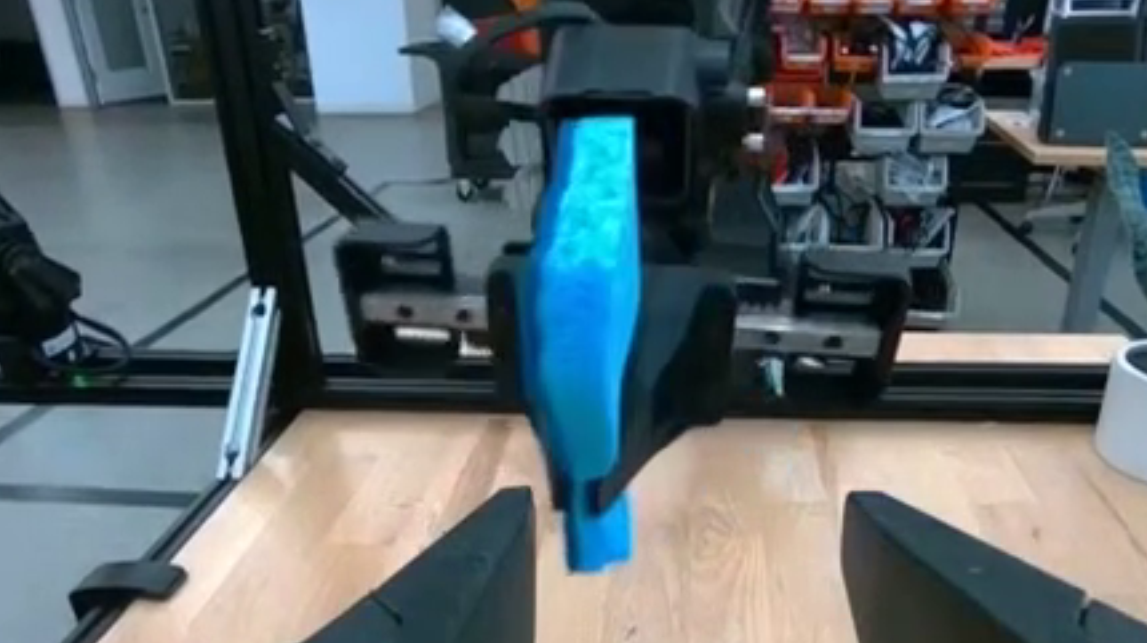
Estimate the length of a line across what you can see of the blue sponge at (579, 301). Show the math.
Actual size ~ 11.5 cm
Endpoints: (571, 569), (586, 118)
Size in pixels = sqrt((586 - 571)**2 + (569 - 118)**2) = 451 px
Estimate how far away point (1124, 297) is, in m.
3.217
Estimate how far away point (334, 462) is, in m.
0.647
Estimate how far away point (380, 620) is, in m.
0.070
